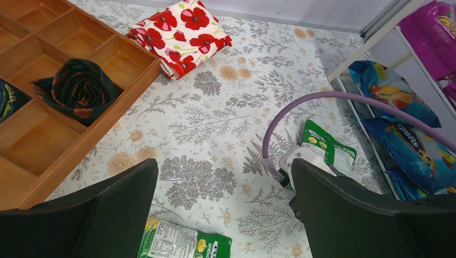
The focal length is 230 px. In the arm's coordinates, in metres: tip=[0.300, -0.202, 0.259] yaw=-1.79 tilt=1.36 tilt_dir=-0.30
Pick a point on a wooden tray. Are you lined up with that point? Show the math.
Wooden tray: at (51, 33)
Where the gripper would land if it went straight down: (176, 211)
Error right in the image ≈ -0.238 m
Error up in the image ≈ 0.268 m
Image right, in the arm's axes = (cos(yaw), sin(yaw)) = (cos(-1.79), sin(-1.79)) = (-0.217, -0.976)
Image up, in the arm's axes = (-sin(yaw), cos(yaw)) = (0.976, -0.217)
Move = error right × image right + error up × image up = -0.238 × (-0.217, -0.976) + 0.268 × (0.976, -0.217) = (0.313, 0.174) m
Target = tip + move = (0.300, -0.202) + (0.313, 0.174) = (0.613, -0.028) m
Distance to move = √(0.313² + 0.174²) = 0.358 m
Lined up (within 0.02 m)? 0.358 ≥ 0.02, so no
